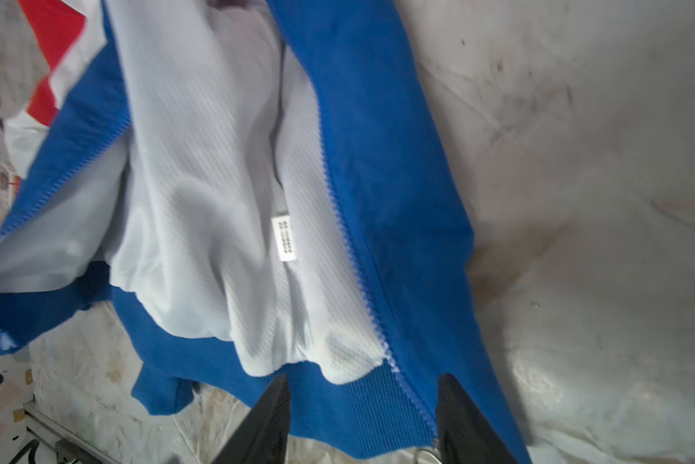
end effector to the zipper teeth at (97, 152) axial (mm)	164
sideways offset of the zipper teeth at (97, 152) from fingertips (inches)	left by 7.8
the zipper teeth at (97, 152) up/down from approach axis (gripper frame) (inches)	up by 1.2
